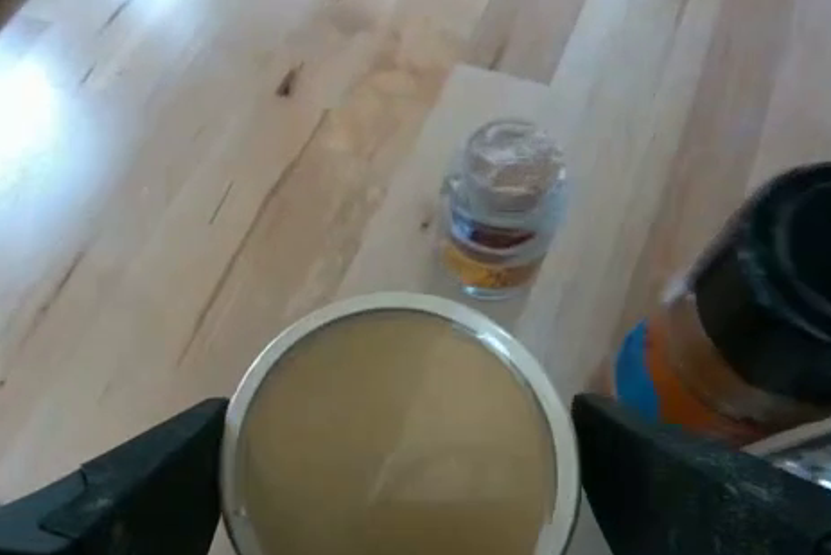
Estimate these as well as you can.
Input: Compared to the black lid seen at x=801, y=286, is the round tan-lidded jar more to the left or to the right in this photo?
Output: left
Input: If someone slid the black lid over to the round tan-lidded jar, would it travel up or down in the frame?
Output: down
